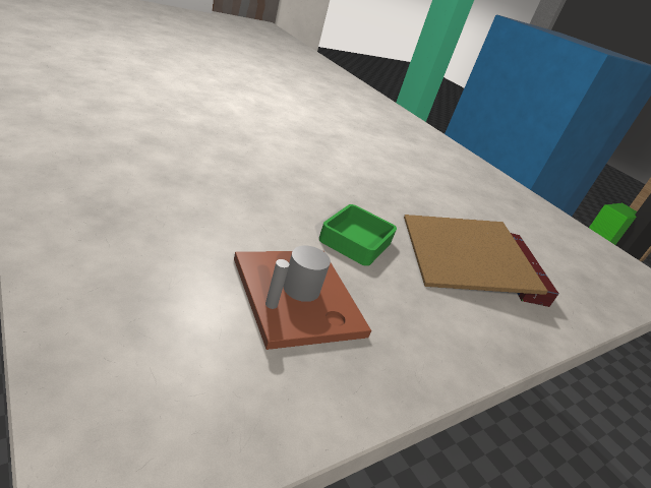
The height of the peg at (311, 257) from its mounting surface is 4 cm.
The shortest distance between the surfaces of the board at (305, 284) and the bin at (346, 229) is 3 cm.
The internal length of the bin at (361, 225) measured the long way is 8 cm.
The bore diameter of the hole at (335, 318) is 2 cm.
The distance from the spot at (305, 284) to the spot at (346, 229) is 18 cm.
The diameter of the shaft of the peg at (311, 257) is 4 cm.
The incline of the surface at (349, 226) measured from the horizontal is 0 deg.
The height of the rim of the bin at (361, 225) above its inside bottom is 2 cm.
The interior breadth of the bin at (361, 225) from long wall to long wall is 7 cm.
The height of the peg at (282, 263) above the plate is 5 cm.
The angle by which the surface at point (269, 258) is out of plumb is 90 deg.
